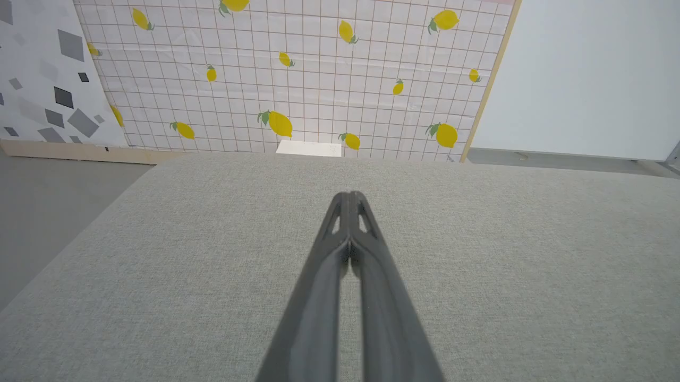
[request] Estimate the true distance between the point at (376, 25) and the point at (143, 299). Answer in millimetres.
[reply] 817 mm
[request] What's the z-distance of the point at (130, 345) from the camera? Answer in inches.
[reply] 7.3 in
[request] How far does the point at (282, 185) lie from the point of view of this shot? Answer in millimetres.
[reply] 356 mm
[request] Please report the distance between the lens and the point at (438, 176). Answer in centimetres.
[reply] 39.5 cm
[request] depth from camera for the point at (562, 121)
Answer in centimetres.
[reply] 110.4 cm
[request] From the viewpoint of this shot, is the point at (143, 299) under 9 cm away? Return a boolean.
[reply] false
